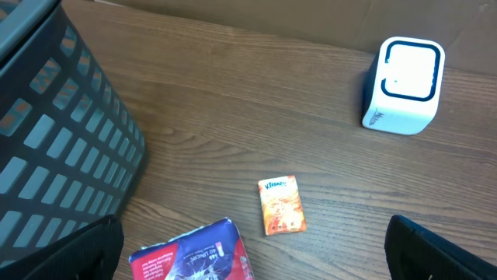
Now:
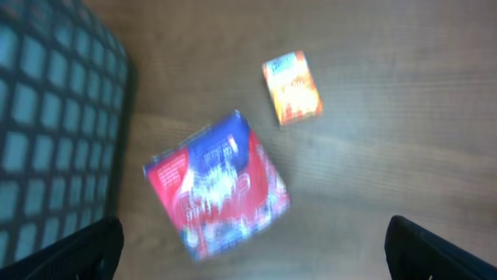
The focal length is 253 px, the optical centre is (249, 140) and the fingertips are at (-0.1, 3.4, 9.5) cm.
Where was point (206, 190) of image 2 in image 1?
out of view
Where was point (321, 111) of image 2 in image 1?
[304, 229]
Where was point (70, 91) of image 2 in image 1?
[77, 169]
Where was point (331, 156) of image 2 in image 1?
[308, 274]
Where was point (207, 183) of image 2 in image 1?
out of view
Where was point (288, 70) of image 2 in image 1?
[280, 190]
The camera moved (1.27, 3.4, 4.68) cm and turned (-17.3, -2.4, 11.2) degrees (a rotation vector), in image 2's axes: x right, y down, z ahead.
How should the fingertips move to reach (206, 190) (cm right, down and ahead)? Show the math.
Same point in image 1: out of view, so can't triangulate
Depth ≈ 27.0 cm
Right of the camera = (x − centre x) × depth / focal length = (206 − 249) × 27.0 / 253 = -4.6 cm
Down from the camera = (y − centre y) × depth / focal length = (190 − 140) × 27.0 / 253 = 5.3 cm
Offset = (right, down, depth) − fingertips = (-4.6, 5.3, 27.0) − (-0.1, 3.4, 9.5) = (-4.5, 1.9, 17.5) cm
If I closed now, would that point be between the fingertips? no
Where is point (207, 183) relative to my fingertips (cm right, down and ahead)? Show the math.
Same point in image 1: out of view, so can't triangulate
Depth ≈ 27.1 cm
Right of the camera = (x − centre x) × depth / focal length = (207 − 249) × 27.1 / 253 = -4.5 cm
Down from the camera = (y − centre y) × depth / focal length = (183 − 140) × 27.1 / 253 = 4.6 cm
Offset = (right, down, depth) − fingertips = (-4.5, 4.6, 27.1) − (-0.1, 3.4, 9.5) = (-4.4, 1.2, 17.6) cm
If I closed now, would that point be between the fingertips? no
